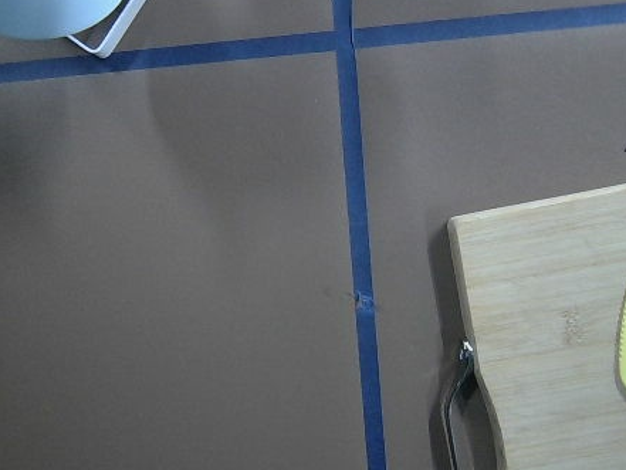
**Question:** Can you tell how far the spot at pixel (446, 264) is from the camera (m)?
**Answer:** About 0.331 m.

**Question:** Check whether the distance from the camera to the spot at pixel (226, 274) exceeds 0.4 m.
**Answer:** No.

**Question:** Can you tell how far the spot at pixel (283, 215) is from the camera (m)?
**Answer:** About 0.330 m.

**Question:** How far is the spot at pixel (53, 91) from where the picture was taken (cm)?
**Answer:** About 32.7 cm.

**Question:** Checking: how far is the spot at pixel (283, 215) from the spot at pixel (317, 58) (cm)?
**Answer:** About 7.8 cm.

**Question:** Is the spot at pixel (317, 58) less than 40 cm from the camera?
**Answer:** Yes.

